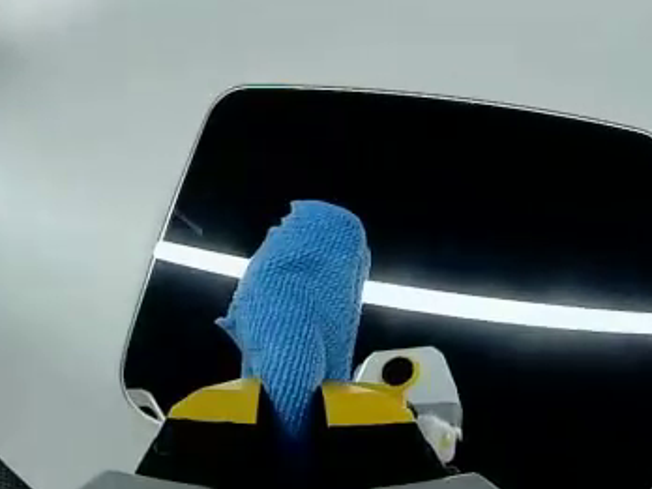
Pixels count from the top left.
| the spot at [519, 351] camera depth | 4.9 inches. |
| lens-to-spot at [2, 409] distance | 6.0 inches. |
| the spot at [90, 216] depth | 7.0 inches. |
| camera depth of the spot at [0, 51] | 11.6 inches. |
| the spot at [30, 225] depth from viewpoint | 7.3 inches. |
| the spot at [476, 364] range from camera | 4.9 inches. |
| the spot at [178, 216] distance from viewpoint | 6.5 inches. |
